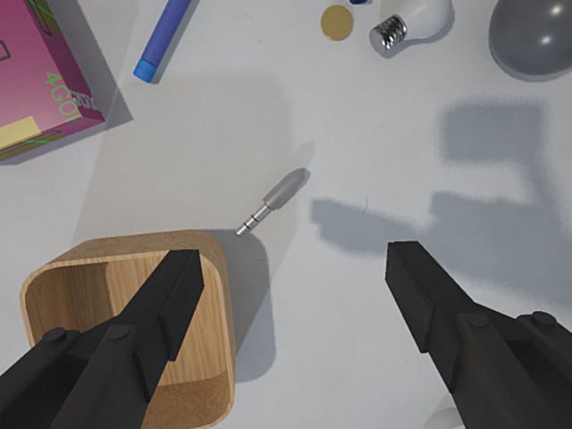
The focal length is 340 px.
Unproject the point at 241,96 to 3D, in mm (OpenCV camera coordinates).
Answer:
(-30, -79, 224)

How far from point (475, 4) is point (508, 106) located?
0.250ft

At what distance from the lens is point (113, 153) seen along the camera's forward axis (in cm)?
22.1

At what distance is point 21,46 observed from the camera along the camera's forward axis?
0.578ft

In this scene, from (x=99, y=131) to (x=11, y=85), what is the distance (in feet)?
0.16

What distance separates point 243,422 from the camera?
273 mm

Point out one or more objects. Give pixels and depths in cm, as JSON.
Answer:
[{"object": "plug", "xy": [273, 199], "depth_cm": 22.9}, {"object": "coin", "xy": [336, 22], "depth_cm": 22.1}, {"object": "tray", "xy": [108, 290], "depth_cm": 23.5}, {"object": "bulb", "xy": [410, 22], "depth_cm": 20.5}, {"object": "ball", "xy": [533, 36], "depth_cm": 19.2}]

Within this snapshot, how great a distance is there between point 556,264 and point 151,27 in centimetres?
35.7

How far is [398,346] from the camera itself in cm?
27.7

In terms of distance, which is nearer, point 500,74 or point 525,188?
point 500,74

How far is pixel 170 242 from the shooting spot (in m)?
0.20

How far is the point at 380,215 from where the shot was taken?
0.831ft

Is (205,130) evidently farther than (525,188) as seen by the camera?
No

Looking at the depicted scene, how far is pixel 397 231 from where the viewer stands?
25.7 cm

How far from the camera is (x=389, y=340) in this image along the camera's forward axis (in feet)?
0.90

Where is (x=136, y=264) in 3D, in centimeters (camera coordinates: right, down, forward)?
(-10.4, 3.5, 23.4)

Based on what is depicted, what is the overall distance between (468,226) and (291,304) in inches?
5.98

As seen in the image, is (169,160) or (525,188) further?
(525,188)
